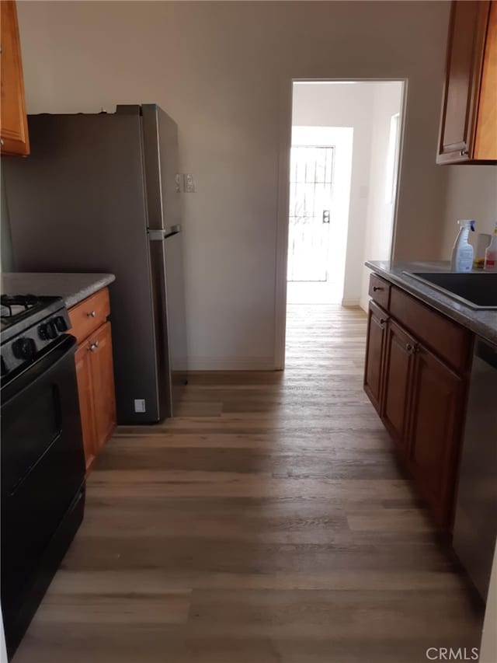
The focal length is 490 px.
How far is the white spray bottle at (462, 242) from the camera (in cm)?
237.3
